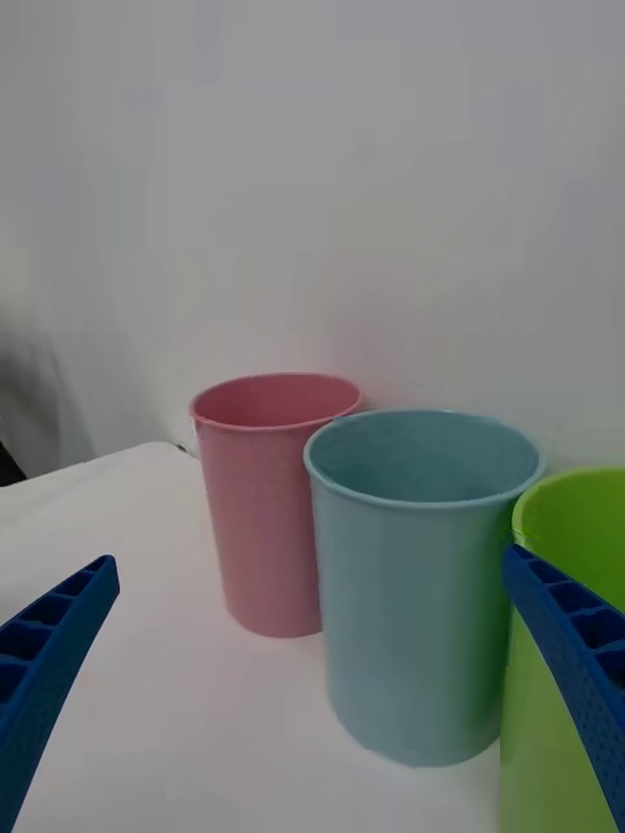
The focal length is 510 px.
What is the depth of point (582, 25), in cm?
30.6
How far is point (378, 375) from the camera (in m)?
0.511
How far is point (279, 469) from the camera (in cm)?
42.5
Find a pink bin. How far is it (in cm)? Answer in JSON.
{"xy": [267, 509], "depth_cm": 44.2}
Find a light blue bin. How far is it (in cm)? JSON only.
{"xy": [418, 573], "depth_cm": 30.6}
